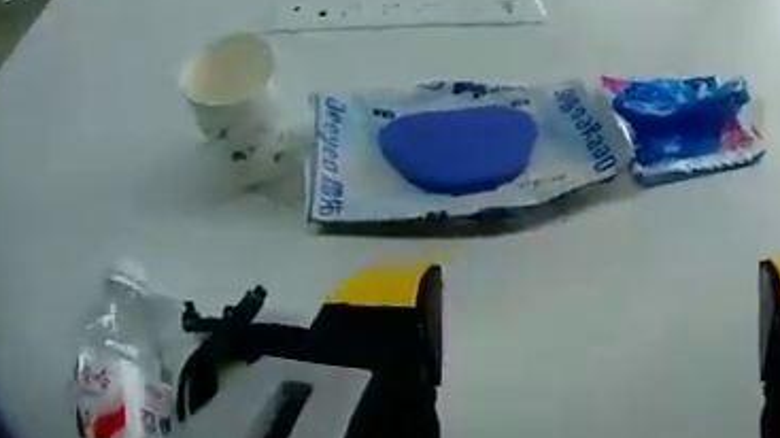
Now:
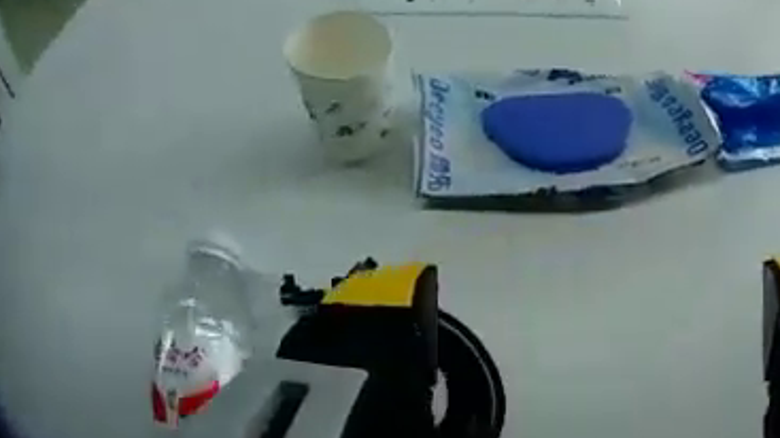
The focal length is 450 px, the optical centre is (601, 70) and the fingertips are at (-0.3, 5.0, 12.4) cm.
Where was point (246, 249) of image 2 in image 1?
[151, 277]
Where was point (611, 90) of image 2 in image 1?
[517, 102]
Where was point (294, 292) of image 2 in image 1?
[194, 319]
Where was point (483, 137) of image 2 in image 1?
[380, 158]
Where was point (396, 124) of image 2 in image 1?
[290, 147]
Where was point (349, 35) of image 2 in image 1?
[238, 58]
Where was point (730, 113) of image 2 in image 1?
[646, 123]
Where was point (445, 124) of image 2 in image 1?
[340, 145]
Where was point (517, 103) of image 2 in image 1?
[417, 120]
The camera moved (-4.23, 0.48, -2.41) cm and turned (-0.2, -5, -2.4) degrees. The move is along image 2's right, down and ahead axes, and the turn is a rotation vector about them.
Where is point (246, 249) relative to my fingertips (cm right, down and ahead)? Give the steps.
Match in image 1: (151, 277)
Lens distortion: too large to triangulate
Depth ≈ 18.6 cm
Right of the camera ≈ -20.8 cm
Down from the camera ≈ 10.5 cm
From the fingertips = (right, down, depth) - fingertips = (-20.8, 10.5, 18.6) - (-0.3, 5.0, 12.4) = (-20.5, 5.5, 6.2) cm
Would closing now pinch that exact spot? no
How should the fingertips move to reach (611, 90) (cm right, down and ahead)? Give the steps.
Match in image 1: (517, 102)
Lens distortion: small
Corrected for the turn = (517, 102) rotated by (0.2, 5, 2.4) degrees = (556, 97)
Disparity in x = 556 - 611 = -55 px
Pixels from centre = 556 - 601 = -45 px
Depth = (focal length · move right - pixels from centre · move ahead) / disparity = (450 · (-4.23) - (-45) · (-2.41)) / (-55) = (-1903.5 - 108.45) / (-55) = -2011.95 / (-55) = 36.6 cm
Right of the camera = (x - centre x) · depth / focal length = (611 - 601) · 36.6 / 450 = 0.8 cm
Down from the camera = (y - centre y) · depth / focal length = (90 - 70) · 36.6 / 450 = 1.6 cm
From the fingertips = (right, down, depth) - fingertips = (0.8, 1.6, 36.6) - (-0.3, 5.0, 12.4) = (1.1, -3.4, 24.2) cm
Would closing now pinch that exact spot? no
